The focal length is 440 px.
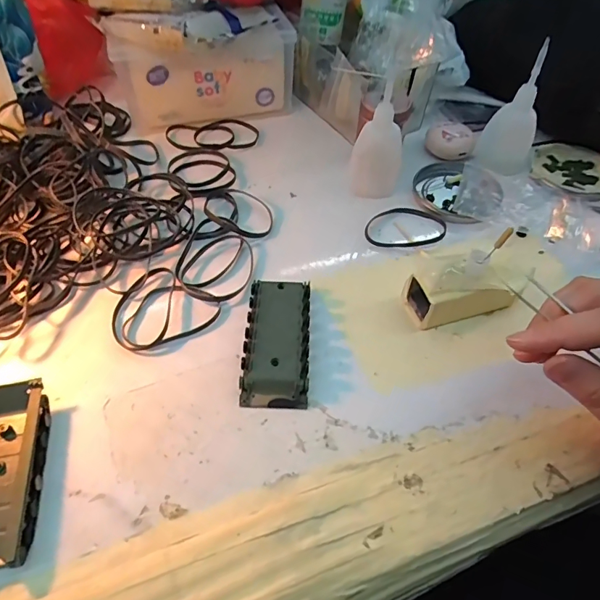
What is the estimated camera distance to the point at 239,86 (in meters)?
0.460

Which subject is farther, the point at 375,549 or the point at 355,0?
the point at 355,0

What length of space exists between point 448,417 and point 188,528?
165mm

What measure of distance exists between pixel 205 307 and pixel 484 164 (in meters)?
0.300

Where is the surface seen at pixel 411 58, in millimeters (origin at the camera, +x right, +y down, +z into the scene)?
(108, -235, 429)

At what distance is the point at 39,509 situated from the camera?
0.239 metres

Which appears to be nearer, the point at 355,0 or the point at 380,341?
the point at 380,341

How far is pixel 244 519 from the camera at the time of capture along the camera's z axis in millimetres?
233

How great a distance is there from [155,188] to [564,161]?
407 millimetres

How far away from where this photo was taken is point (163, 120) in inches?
18.25

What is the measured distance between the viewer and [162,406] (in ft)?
0.914

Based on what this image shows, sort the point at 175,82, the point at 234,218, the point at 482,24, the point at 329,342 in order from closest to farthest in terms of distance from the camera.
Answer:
1. the point at 329,342
2. the point at 234,218
3. the point at 175,82
4. the point at 482,24

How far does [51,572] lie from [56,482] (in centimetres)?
4.5

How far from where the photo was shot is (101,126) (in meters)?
0.444

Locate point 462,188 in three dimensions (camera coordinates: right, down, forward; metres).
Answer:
(0.153, -0.105, 0.415)

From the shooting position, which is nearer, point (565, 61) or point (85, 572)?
point (85, 572)

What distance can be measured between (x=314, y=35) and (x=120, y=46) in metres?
0.199

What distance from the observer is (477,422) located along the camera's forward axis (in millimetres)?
274

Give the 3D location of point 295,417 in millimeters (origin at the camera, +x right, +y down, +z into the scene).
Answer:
(-3, 73, 274)

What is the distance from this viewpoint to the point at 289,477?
0.827 ft

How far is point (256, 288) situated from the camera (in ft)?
1.050

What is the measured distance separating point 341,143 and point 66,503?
400mm

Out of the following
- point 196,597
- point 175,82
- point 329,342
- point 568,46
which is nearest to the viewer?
point 196,597
